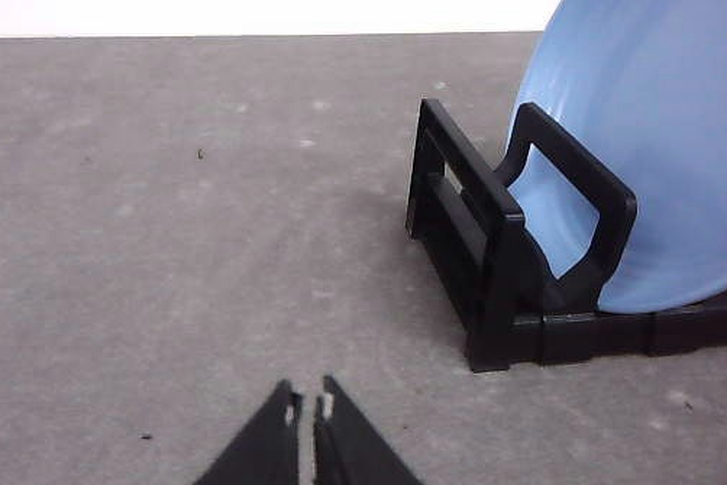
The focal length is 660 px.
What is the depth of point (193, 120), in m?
0.51
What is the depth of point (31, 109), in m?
0.53
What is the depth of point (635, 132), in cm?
32.7
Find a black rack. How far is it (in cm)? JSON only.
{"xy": [524, 314], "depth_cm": 28.5}
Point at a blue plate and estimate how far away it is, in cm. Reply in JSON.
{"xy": [640, 64], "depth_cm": 33.3}
